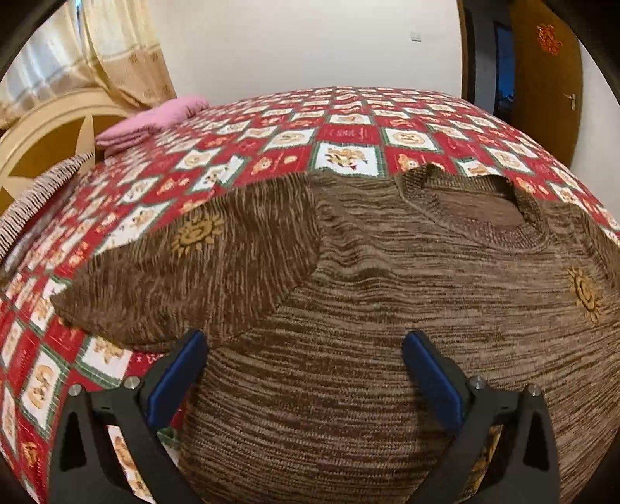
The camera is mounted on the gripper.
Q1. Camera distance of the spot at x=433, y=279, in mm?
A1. 128 millimeters

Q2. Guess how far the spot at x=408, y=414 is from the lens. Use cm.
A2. 8.1 centimeters

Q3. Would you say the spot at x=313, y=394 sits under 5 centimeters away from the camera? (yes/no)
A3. no

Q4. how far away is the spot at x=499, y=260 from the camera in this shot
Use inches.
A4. 5.0 inches

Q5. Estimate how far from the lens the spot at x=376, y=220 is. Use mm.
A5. 170 millimeters

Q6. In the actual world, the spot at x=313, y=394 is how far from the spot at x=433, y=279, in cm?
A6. 9.4 centimeters

